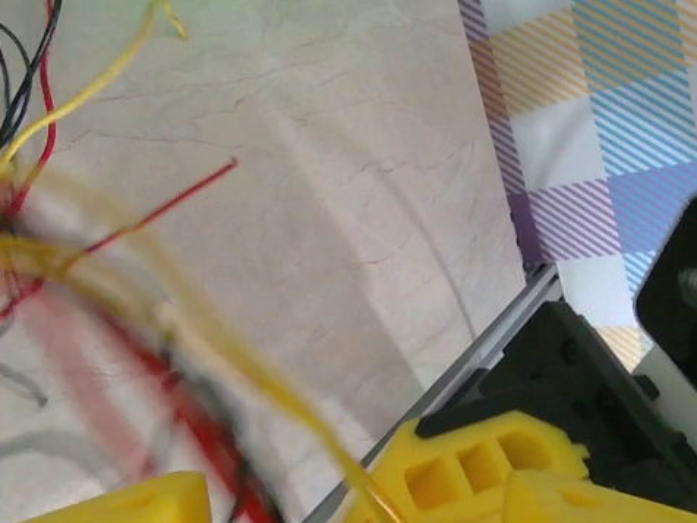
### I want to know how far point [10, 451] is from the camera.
around 0.228 m

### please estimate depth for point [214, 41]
around 0.326 m

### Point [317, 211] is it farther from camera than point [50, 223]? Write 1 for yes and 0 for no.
1

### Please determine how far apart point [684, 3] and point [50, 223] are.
around 0.544 m

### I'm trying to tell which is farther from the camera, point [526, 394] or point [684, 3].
point [684, 3]

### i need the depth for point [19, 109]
around 0.245 m

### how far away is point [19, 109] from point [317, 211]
around 0.180 m

